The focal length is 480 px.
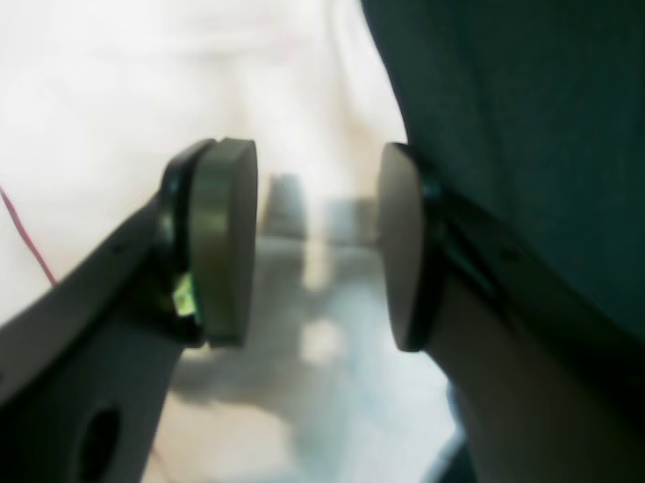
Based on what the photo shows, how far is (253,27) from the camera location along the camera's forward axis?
0.559 ft

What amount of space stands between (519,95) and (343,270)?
0.092 meters

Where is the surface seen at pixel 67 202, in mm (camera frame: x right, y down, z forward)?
(-100, -16, 185)

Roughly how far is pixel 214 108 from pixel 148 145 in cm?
2.9

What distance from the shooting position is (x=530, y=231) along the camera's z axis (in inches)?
7.27

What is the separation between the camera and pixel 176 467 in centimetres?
20.6

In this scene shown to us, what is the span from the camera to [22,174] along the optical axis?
18.3cm

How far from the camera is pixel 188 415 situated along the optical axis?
202 mm

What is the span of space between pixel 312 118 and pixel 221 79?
0.121 feet

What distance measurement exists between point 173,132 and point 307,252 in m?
0.068

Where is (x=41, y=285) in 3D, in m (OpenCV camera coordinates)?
(-0.113, 0.017, 0.193)

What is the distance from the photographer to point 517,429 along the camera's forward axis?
0.070 meters

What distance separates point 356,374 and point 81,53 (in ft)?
0.531

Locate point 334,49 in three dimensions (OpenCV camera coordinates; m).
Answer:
(0.004, -0.070, 0.172)

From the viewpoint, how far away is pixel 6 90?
0.176 m

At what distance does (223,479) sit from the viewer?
0.676 feet

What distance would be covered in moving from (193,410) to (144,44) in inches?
5.74

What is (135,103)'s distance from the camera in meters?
0.177
